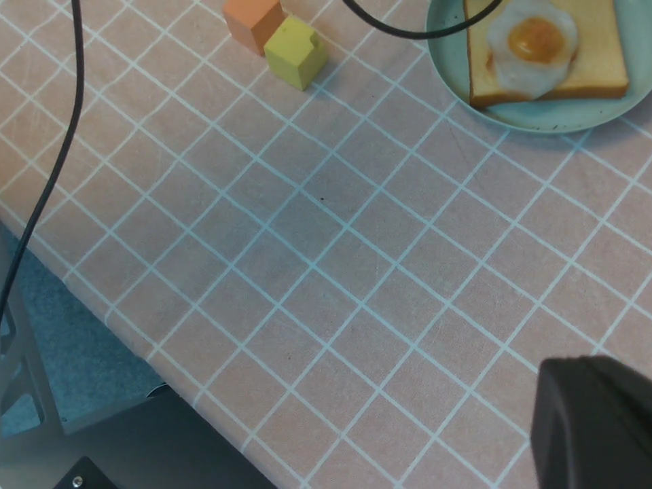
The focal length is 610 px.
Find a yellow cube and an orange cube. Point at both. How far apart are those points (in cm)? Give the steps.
Yellow cube: pixel (297, 55), depth ≈ 48.6 cm
Orange cube: pixel (248, 31), depth ≈ 50.2 cm
Difference in the image plane ≈ 4.7 cm
Depth difference = 50.2 − 48.6 = 1.6 cm
Distance = √(difference in the image plane² + depth difference²) = √(4.7² + 1.6²) = 5.0 cm
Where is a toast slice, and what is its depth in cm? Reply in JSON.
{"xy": [595, 80], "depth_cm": 46.5}
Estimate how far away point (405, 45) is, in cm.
51.7
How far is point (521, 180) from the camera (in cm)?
46.8
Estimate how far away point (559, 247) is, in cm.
44.9
